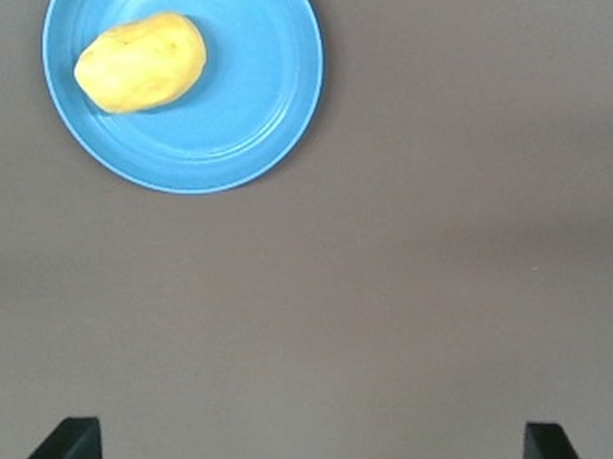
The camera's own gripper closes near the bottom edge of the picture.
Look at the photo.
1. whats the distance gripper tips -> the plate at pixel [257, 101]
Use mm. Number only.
403
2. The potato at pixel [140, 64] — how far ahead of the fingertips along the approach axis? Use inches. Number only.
13.3
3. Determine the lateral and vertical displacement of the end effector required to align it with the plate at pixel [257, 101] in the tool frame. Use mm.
68 to the left, 73 up
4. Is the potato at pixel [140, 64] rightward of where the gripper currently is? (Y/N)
N
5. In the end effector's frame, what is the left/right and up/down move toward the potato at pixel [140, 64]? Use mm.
139 to the left, 98 up
